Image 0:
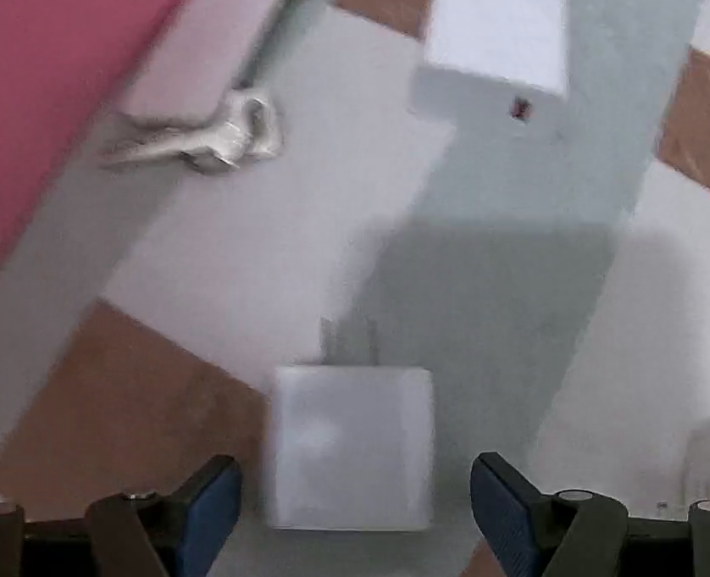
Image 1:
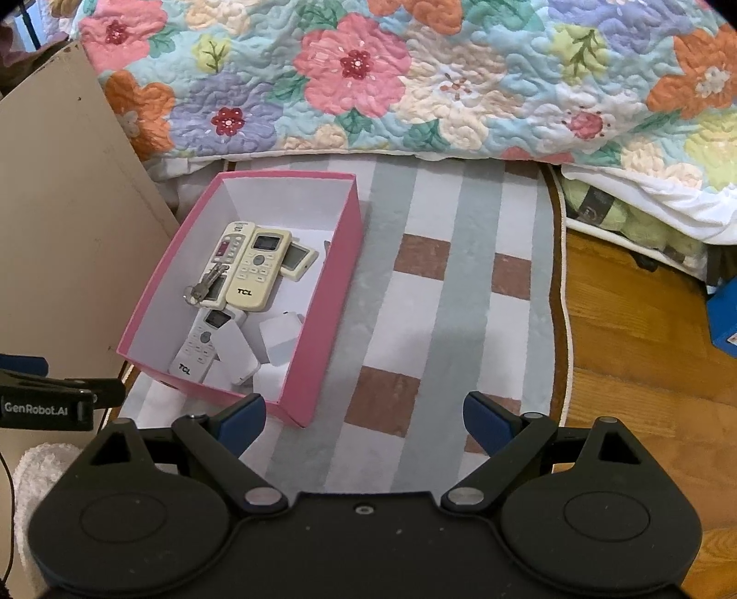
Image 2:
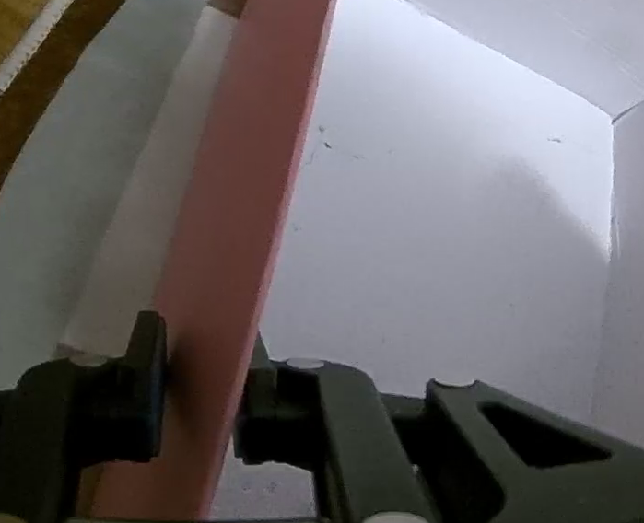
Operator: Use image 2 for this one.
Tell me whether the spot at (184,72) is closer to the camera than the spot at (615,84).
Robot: yep
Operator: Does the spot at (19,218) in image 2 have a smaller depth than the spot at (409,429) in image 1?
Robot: yep
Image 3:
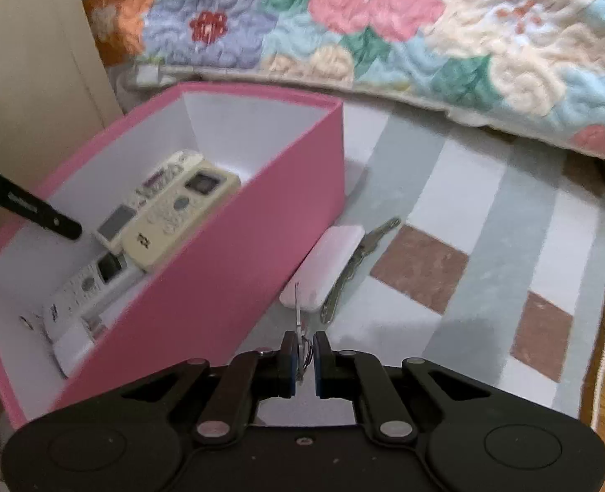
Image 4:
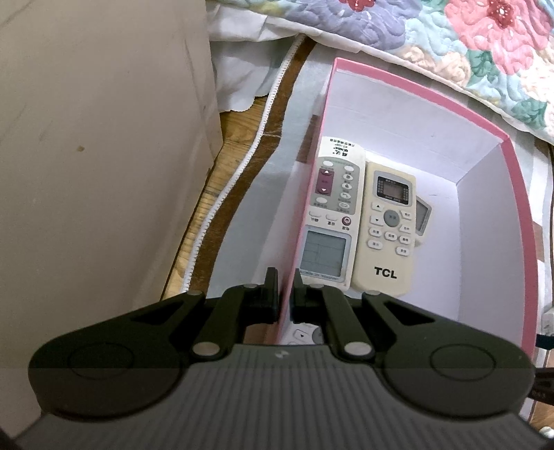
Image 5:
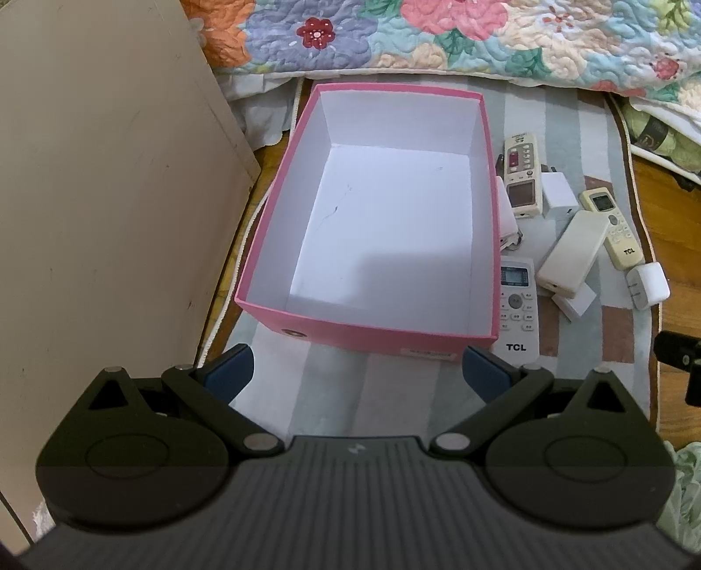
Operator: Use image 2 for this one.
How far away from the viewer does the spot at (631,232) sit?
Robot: approx. 309 mm
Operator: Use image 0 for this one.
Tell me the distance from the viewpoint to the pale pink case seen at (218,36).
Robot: approx. 207 mm
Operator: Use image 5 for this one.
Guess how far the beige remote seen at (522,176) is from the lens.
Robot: approx. 372 mm
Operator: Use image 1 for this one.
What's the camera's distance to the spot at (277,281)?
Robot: approx. 463 mm
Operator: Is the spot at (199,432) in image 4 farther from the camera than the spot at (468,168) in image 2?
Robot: nope
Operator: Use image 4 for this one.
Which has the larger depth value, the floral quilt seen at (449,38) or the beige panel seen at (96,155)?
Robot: the floral quilt
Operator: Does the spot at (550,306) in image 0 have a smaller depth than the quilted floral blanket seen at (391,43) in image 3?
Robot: yep
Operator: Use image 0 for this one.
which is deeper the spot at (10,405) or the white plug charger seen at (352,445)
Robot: the spot at (10,405)
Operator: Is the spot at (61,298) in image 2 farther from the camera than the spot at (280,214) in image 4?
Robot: nope
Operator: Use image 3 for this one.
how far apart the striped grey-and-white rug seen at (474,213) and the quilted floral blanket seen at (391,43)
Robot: approx. 180 mm
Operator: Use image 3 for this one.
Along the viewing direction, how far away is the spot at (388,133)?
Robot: approx. 306 mm
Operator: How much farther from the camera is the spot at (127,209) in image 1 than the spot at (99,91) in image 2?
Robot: 154 mm
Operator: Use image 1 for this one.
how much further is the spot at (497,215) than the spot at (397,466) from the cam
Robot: approx. 124 mm
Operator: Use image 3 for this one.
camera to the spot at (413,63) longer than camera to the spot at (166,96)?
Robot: nope
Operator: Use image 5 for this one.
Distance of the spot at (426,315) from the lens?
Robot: approx. 344 mm
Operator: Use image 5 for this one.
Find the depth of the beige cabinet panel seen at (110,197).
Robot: approx. 207 mm
